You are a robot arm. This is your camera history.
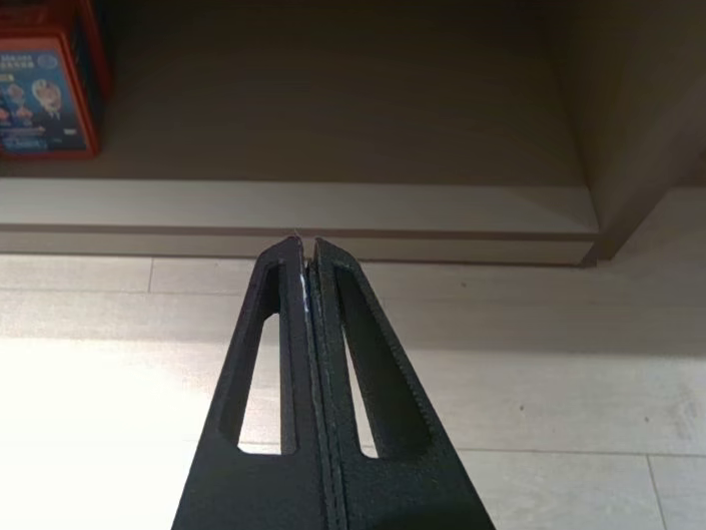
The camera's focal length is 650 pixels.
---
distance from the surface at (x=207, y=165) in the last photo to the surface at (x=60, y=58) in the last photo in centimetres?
22.5
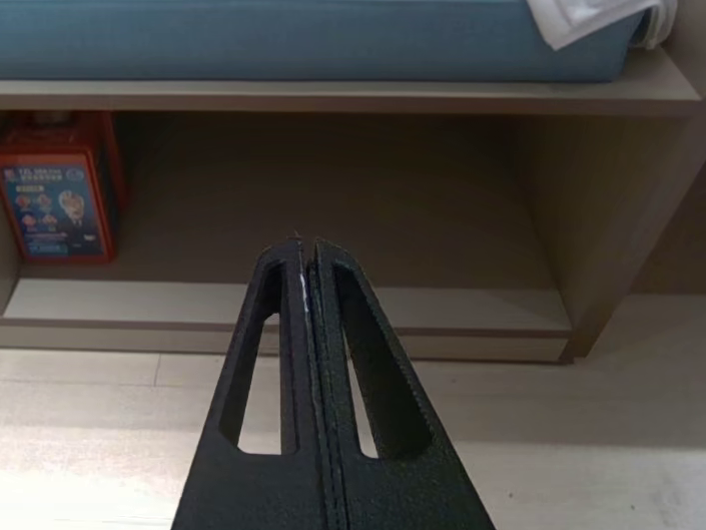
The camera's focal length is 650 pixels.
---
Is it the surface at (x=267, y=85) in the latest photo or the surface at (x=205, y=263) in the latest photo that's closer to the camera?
surface at (x=267, y=85) in the latest photo
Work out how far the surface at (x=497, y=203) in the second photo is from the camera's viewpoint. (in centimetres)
108.2
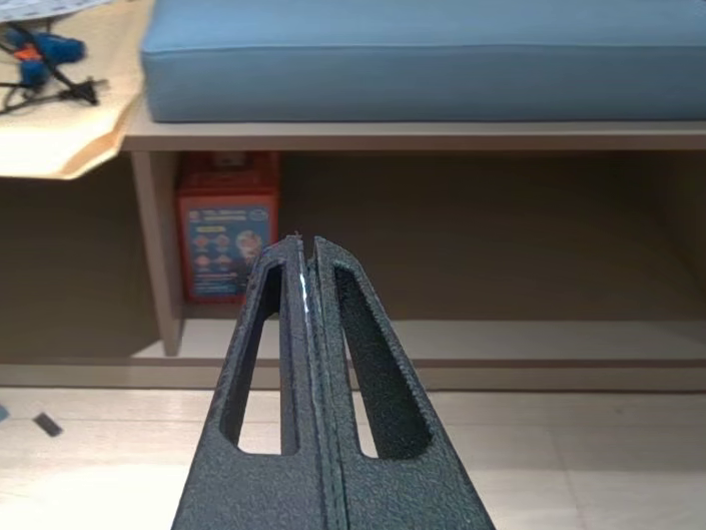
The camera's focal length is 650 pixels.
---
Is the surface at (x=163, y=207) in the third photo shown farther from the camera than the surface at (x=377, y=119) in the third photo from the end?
Nope
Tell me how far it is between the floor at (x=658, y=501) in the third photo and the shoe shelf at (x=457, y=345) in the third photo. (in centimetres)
31.3
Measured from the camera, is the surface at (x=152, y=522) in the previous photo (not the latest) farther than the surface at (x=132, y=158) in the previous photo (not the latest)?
Nope
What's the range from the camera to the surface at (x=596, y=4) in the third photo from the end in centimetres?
87.9
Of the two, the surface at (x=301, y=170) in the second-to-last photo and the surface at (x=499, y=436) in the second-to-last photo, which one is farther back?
surface at (x=301, y=170) in the second-to-last photo
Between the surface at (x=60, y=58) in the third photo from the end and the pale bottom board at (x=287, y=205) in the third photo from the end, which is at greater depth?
pale bottom board at (x=287, y=205) in the third photo from the end
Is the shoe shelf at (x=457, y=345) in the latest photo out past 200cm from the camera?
Nope
